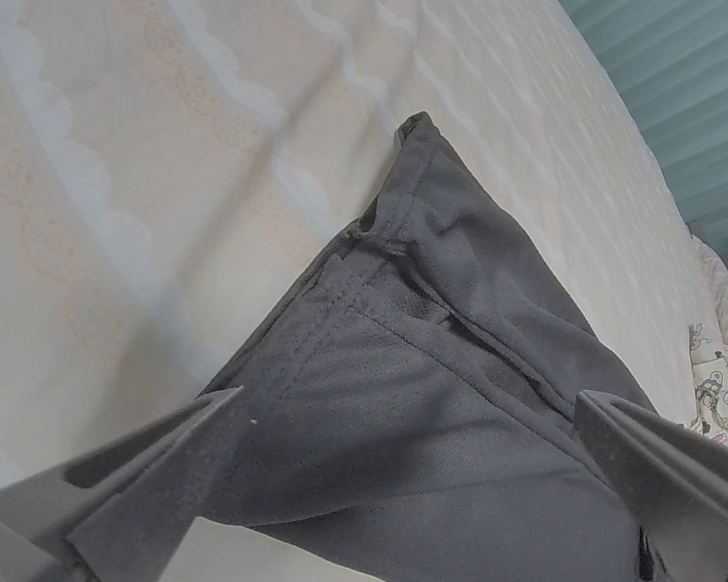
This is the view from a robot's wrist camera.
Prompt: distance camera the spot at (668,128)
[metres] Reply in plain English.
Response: The spot at (668,128) is at a depth of 1.162 m.

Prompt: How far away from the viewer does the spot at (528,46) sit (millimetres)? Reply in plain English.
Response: Seen from the camera, the spot at (528,46) lies at a depth of 406 mm.

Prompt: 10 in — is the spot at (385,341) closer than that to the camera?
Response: Yes

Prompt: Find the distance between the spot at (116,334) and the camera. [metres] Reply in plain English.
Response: The spot at (116,334) lies at roughly 0.102 m from the camera.

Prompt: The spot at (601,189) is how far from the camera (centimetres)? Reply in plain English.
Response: The z-distance from the camera to the spot at (601,189) is 41.5 cm.

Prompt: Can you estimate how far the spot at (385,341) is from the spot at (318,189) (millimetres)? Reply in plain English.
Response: distance from the spot at (318,189) to the spot at (385,341) is roughly 73 mm

